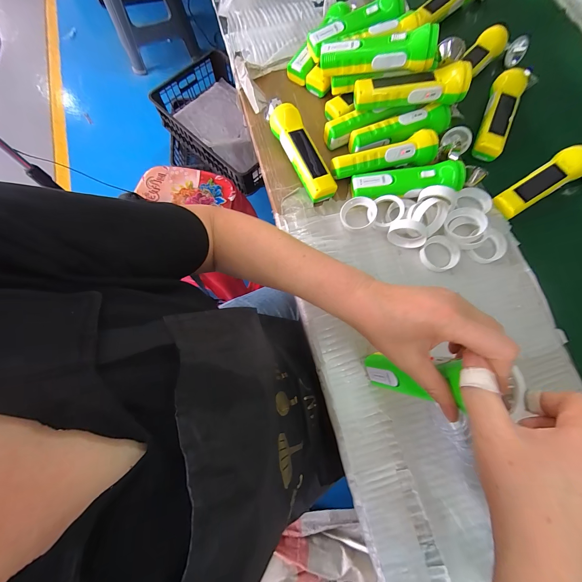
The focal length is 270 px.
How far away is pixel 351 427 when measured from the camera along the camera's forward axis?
1.137 feet

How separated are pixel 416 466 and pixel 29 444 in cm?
37.2

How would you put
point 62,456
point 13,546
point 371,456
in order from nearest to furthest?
point 13,546 → point 62,456 → point 371,456

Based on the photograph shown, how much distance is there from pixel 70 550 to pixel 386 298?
238 millimetres

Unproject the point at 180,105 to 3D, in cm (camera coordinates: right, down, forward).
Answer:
(-45.8, -76.6, 111.2)

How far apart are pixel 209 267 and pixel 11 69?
1.633 metres

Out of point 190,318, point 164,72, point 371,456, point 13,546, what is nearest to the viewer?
point 13,546

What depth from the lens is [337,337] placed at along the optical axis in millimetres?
370

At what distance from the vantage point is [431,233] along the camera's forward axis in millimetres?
391

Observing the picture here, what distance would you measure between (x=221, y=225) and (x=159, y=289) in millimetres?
113

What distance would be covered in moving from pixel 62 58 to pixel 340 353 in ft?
5.726

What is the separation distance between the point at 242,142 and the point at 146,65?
2.000 feet

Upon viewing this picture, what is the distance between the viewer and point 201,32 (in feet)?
4.146

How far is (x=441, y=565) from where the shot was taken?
302 mm

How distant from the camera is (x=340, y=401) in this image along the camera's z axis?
0.355 meters

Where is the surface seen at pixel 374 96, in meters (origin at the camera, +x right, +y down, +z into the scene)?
(0.120, -0.278, 0.386)

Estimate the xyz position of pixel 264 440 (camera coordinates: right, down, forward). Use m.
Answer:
(-0.022, 0.120, 0.217)

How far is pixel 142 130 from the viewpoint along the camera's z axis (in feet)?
4.611

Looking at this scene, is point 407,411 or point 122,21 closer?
point 407,411

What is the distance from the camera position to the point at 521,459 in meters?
0.162

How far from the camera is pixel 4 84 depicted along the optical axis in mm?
1192

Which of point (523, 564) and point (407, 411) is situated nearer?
point (523, 564)
